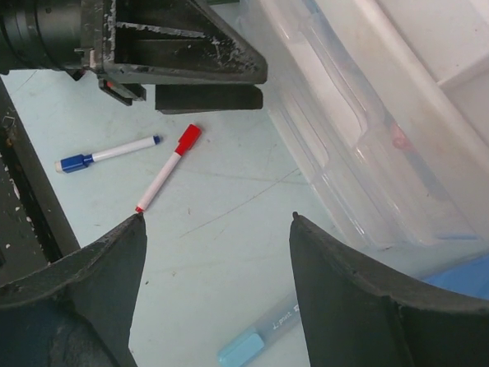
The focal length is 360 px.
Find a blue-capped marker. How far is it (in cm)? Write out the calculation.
Position in the image: (73, 164)
Opposite edges: (56, 169), (160, 138)
Span in pixels = √((160 - 56)² + (169 - 138)²) = 109 px
True span ≈ 11.3 cm
Depth = focal length × true span / span in pixels = 360 × 11.3 / 109 = 37.3 cm
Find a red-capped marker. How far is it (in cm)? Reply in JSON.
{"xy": [193, 132], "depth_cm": 36.4}
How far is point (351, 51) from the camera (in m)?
0.165
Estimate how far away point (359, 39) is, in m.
0.157
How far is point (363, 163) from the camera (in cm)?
22.4
